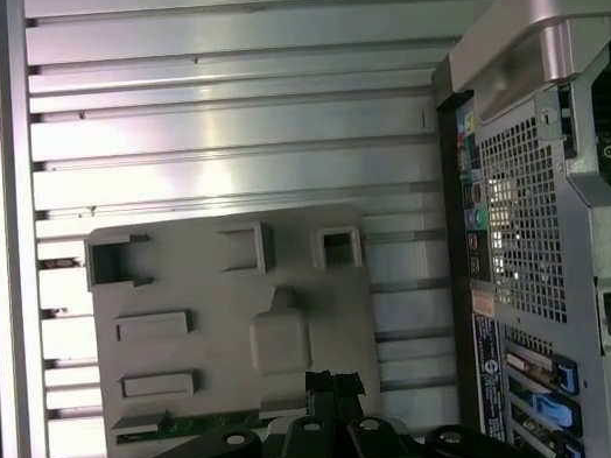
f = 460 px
Question: What distance separates the surface at <561, 121> from the camera, in cm? Round it.
Answer: Its depth is about 22 cm.

Question: Say how far the grey holder plate at <223, 293> is from the surface at <491, 344>. Report lengths in cm. Round it.
Answer: That's roughly 21 cm.

Question: The surface at <275, 127> — depth, in cm? Round it.
Answer: The depth is 37 cm.

